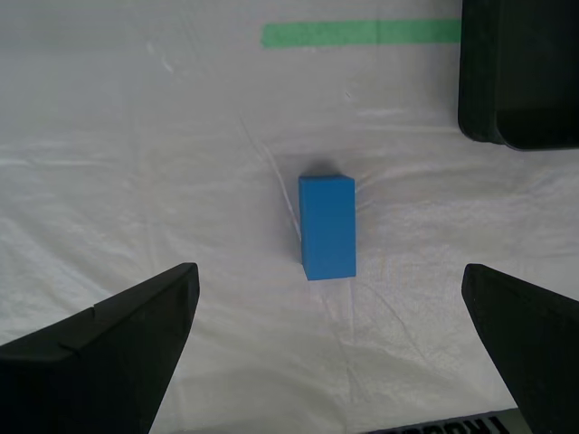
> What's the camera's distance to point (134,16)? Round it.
Depth: 0.26 metres.
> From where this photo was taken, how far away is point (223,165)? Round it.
About 0.29 metres from the camera.
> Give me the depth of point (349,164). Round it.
0.31 metres, roughly.
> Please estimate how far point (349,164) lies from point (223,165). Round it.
Close to 0.11 metres.
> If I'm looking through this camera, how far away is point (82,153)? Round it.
The depth is 0.28 metres.
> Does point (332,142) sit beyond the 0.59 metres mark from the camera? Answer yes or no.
No
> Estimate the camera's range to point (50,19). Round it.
It's roughly 0.26 metres from the lens.
